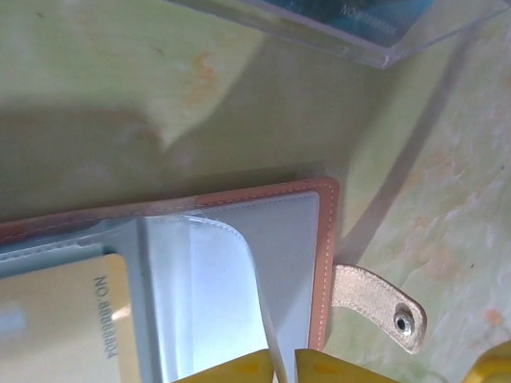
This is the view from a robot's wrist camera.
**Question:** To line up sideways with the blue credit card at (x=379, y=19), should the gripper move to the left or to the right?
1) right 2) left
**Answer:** 1) right

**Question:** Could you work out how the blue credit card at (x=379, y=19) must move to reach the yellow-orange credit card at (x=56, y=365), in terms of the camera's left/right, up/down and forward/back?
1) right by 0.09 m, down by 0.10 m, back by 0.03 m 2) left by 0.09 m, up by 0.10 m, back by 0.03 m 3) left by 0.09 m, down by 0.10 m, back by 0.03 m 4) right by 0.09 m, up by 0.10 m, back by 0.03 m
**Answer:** 3) left by 0.09 m, down by 0.10 m, back by 0.03 m

